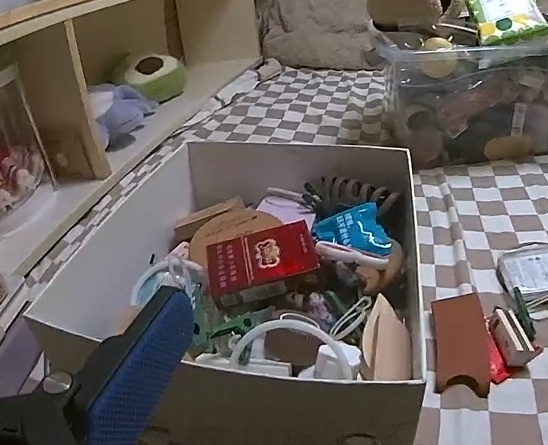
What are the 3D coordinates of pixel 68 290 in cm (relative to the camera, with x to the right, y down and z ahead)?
(-16.3, 5.6, 31.2)

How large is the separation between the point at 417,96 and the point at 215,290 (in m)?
0.44

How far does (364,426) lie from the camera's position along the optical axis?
0.749 ft

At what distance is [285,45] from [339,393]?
1053mm

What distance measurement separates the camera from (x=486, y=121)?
1.974ft

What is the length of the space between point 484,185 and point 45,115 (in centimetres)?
67.8

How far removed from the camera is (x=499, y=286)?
15.84 inches

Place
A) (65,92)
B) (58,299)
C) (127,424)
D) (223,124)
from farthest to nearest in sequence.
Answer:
1. (223,124)
2. (65,92)
3. (58,299)
4. (127,424)

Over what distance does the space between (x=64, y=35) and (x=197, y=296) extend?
433 millimetres

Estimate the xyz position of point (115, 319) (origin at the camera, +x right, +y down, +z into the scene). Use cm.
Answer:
(-14.7, 9.0, 37.2)

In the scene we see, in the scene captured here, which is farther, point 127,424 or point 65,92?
point 65,92

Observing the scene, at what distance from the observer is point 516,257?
1.359 ft

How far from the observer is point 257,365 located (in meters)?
0.28

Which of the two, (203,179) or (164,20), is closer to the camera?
(203,179)

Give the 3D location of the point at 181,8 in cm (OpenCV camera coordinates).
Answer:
(-29.9, -61.0, 114.7)

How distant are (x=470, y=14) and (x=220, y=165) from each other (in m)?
0.45

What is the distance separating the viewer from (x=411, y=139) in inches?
25.39

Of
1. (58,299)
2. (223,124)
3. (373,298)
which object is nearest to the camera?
(58,299)

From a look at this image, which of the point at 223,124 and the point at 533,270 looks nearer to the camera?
the point at 533,270

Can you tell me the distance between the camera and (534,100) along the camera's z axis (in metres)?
0.57

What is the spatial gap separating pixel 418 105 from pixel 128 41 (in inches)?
30.02

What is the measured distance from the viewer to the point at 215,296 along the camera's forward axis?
0.33 m

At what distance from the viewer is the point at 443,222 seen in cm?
51.8
